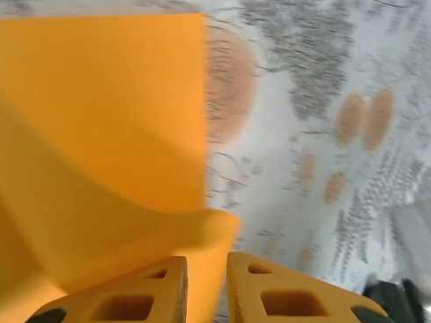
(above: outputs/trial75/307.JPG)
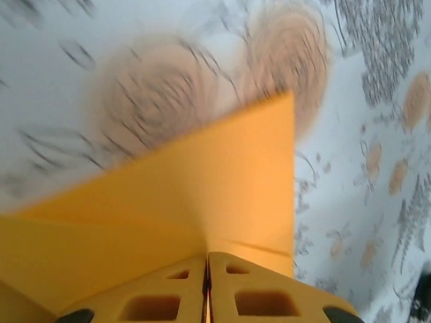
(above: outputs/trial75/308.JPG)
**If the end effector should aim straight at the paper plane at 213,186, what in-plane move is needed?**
Right: 0.1 cm, then up: 2.4 cm.

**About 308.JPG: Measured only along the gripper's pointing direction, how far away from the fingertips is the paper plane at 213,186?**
~0.5 cm.

